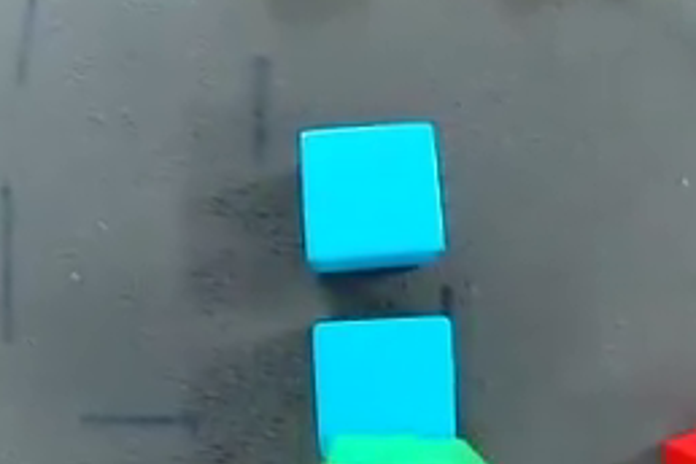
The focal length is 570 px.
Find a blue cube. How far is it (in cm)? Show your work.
Position in the image: (370, 176)
Opposite edges: (366, 128), (377, 268)
Size in the image = sqrt((377 - 366)^2 + (268 - 128)^2) = 140 px
True size ≈ 3.2 cm
Depth = focal length * true size / size in the image = 570 * 3.2 / 140 = 13.0 cm
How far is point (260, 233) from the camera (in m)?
0.152
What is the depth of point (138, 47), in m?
0.152
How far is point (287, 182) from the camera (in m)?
0.153
